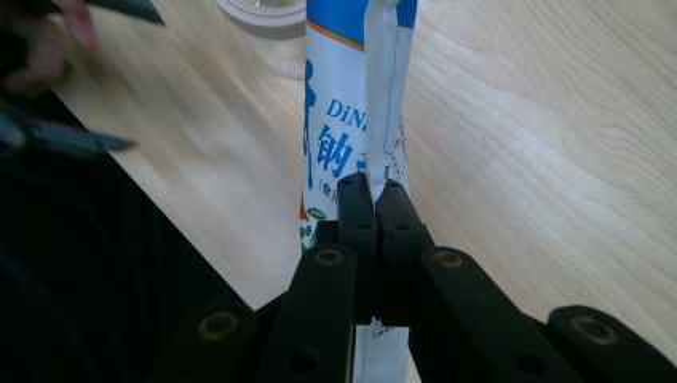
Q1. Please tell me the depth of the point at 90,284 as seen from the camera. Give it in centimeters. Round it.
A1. 28

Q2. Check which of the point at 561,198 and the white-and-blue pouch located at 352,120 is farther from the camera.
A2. point at 561,198

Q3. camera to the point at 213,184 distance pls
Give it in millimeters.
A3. 264

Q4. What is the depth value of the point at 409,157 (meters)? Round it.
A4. 0.26

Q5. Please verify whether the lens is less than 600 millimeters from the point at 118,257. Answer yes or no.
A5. Yes

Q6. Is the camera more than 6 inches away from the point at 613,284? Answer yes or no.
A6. Yes

